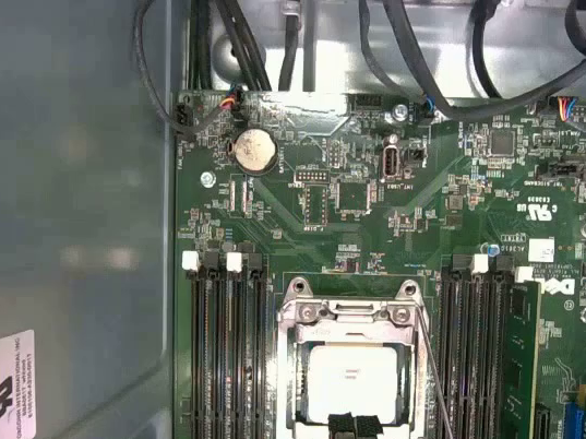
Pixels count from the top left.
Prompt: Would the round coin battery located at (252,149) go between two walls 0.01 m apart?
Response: Nope

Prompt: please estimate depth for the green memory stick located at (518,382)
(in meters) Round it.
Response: 0.20 m or so.

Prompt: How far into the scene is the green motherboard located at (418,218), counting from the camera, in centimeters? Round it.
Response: Its depth is about 22 cm.

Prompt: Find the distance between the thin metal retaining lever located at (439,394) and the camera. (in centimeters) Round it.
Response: The camera is 22 cm from the thin metal retaining lever located at (439,394).

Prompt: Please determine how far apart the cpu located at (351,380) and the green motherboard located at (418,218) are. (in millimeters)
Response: Looks like 88 mm.

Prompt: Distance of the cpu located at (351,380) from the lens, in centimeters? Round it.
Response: The cpu located at (351,380) sits about 22 cm away.

